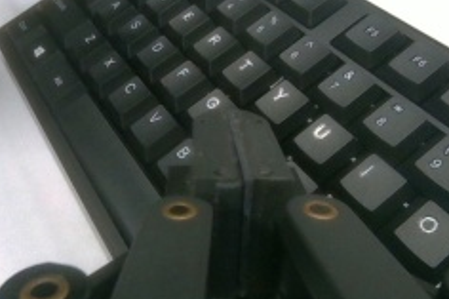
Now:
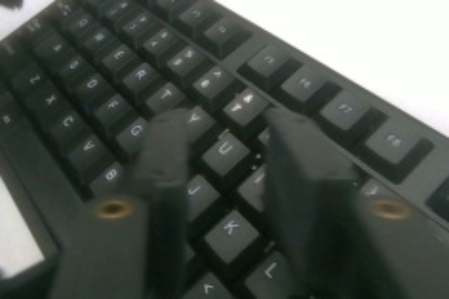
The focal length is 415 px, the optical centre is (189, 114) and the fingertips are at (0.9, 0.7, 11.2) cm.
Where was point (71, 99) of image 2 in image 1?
[133, 64]
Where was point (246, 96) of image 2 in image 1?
[346, 73]
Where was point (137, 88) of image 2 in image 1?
[212, 56]
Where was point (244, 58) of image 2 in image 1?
[340, 28]
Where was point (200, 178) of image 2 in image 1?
[291, 164]
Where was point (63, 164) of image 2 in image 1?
[125, 137]
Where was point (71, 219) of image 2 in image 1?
[135, 205]
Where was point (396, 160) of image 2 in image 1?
out of view
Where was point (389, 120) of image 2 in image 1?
out of view
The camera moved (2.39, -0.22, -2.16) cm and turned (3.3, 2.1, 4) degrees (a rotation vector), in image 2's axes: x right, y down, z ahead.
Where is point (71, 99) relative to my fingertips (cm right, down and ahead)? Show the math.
Same point in image 1: (133, 64)
Lens distortion: small
Corrected for the turn = (133, 64) rotated by (-3.3, -2.1, -4) degrees = (115, 92)
Disparity in x = 115 - 71 = 44 px
Pixels from centre = 115 - 189 = -74 px
Depth = (focal length * move right - pixels from centre * move ahead) / disparity = (415 * 2.39 - (-74) * (-2.16)) / 44 = (991.85 - 159.84) / 44 = 832.01 / 44 = 18.9 cm
Right of the camera = (x - centre x) * depth / focal length = (71 - 189) * 18.9 / 415 = -5.4 cm
Down from the camera = (y - centre y) * depth / focal length = (99 - 114) * 18.9 / 415 = -0.7 cm
Offset = (right, down, depth) - fingertips = (-5.4, -0.7, 18.9) - (0.9, 0.7, 11.2) = (-6.3, -1.4, 7.7) cm
Would the fingertips close on that exact spot? no
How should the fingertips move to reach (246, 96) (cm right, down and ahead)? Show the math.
Same point in image 1: (346, 73)
Lens distortion: small
Corrected for the turn = (346, 73) rotated by (-3.3, -2.1, -4) degrees = (326, 87)
Disparity in x = 326 - 246 = 80 px
Pixels from centre = 326 - 189 = 137 px
Depth = (focal length * move right - pixels from centre * move ahead) / disparity = (415 * 2.39 - 137 * (-2.16)) / 80 = (991.85 - (-295.92)) / 80 = 1287.77 / 80 = 16.1 cm
Right of the camera = (x - centre x) * depth / focal length = (246 - 189) * 16.1 / 415 = 2.2 cm
Down from the camera = (y - centre y) * depth / focal length = (96 - 114) * 16.1 / 415 = -0.7 cm
Offset = (right, down, depth) - fingertips = (2.2, -0.7, 16.1) - (0.9, 0.7, 11.2) = (1.3, -1.4, 4.9) cm
Would the fingertips close on that exact spot? no
